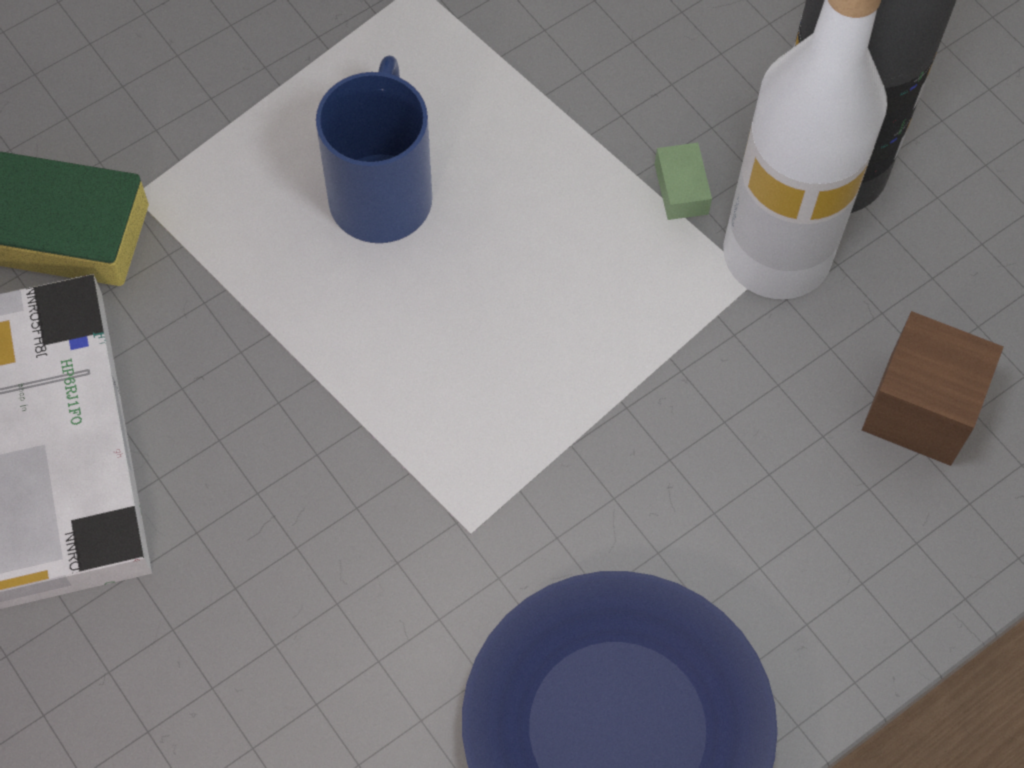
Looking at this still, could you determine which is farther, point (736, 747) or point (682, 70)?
point (682, 70)

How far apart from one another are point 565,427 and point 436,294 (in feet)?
0.433

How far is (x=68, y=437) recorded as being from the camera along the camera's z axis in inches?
44.79

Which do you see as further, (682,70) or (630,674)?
(682,70)

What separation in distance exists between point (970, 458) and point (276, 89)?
55.3 cm

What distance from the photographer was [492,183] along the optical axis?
1.254 metres

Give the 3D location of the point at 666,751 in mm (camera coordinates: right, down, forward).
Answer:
(94, 224, 1082)

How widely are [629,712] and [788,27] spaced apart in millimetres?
535

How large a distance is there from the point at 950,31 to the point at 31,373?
706 mm

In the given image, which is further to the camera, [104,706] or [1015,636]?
[1015,636]

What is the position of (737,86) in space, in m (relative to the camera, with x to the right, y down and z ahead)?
(0.164, -0.217, 1.295)

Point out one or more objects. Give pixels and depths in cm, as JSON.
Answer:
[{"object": "block", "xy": [683, 181], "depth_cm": 123.2}]

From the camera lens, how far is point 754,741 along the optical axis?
3.519ft

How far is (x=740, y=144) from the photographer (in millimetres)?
1273

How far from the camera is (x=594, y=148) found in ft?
4.158

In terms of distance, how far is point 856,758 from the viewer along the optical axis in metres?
1.711

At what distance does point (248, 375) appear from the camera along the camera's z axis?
1.191 meters

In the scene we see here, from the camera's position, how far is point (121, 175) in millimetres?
1209
